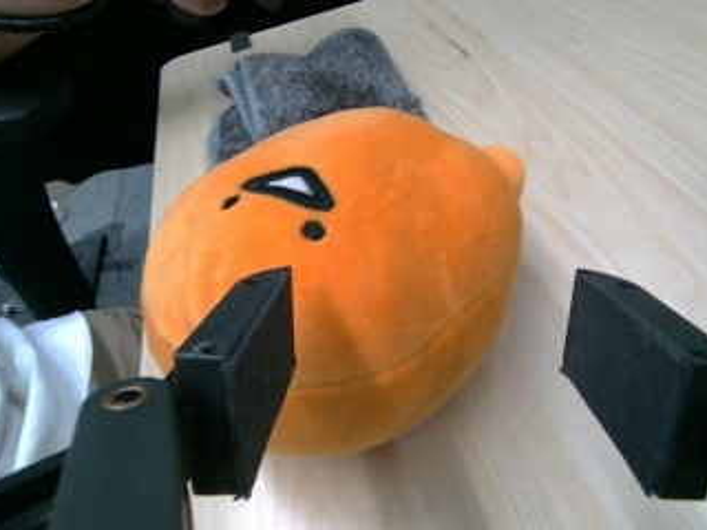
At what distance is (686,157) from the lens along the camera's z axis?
256 millimetres

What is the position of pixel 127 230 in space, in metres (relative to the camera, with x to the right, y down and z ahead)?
(-0.689, -0.105, 1.511)

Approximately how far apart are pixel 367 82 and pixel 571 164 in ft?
0.458

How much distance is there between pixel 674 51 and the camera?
32.9 centimetres

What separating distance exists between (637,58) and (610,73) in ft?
0.092

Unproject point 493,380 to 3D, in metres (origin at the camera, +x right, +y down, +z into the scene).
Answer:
(0.058, 0.048, 0.194)

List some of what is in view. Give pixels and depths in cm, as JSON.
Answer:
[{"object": "toy", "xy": [359, 255], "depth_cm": 12.9}]

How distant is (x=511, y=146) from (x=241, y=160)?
20.5 centimetres

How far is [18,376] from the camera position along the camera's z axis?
12.59 inches

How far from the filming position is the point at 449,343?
5.34 inches

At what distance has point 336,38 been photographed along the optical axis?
1.262ft

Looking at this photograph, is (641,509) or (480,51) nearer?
(641,509)

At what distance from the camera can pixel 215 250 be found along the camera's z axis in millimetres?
131

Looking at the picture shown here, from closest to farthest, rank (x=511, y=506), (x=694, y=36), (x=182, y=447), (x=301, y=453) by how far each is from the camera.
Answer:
(x=182, y=447) → (x=301, y=453) → (x=511, y=506) → (x=694, y=36)

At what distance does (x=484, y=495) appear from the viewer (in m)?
0.166

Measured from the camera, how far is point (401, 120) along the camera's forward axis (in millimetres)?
165

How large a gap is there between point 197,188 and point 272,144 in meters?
0.026

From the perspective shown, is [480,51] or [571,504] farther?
[480,51]
